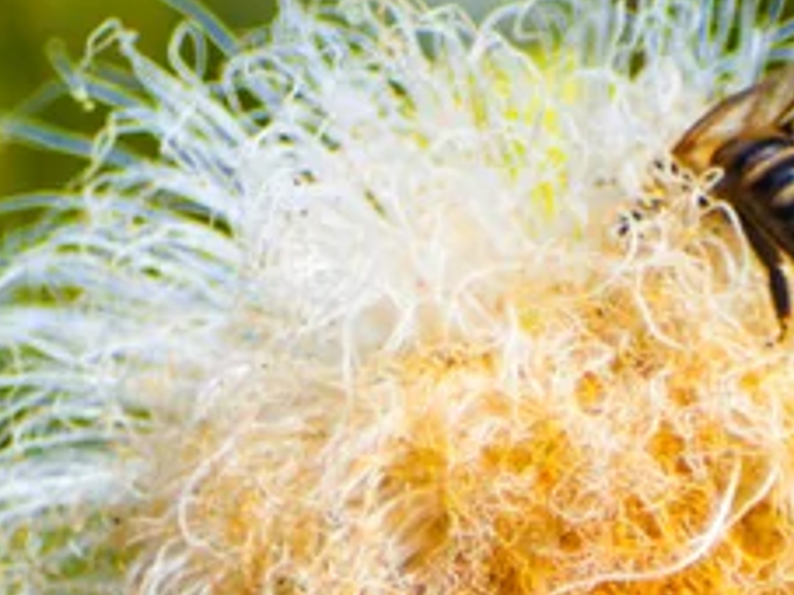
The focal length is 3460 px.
Question: What depth would a depth sensor at the camera report for the bee seen at x=778, y=173? In centimetres, please.
Answer: 16.3 centimeters

